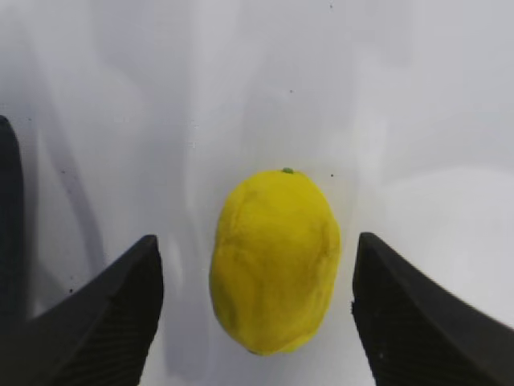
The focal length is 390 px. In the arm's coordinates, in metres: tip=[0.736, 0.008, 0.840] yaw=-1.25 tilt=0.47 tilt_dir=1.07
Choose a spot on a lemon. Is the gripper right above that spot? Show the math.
Lemon: pixel (274, 259)
Going straight down, the gripper lands at: (262, 253)
Error right in the picture ≈ 0.004 m
Error up in the picture ≈ -0.001 m
Picture right, in the arm's axes = (cos(yaw), sin(yaw)) = (cos(-1.25), sin(-1.25)) = (0.315, -0.949)
Picture up, in the arm's axes = (-sin(yaw), cos(yaw)) = (0.949, 0.315)
Move = error right × picture right + error up × picture up = 0.004 × (0.315, -0.949) + (-0.001) × (0.949, 0.315) = (0.000, -0.004) m
New position = tip + move = (0.736, 0.008) + (0.000, -0.004) = (0.736, 0.004) m
Distance to move = √(0.000² + (-0.004)²) = 0.004 m
Lined up (within 0.02 m)? 0.004 < 0.02, so yes
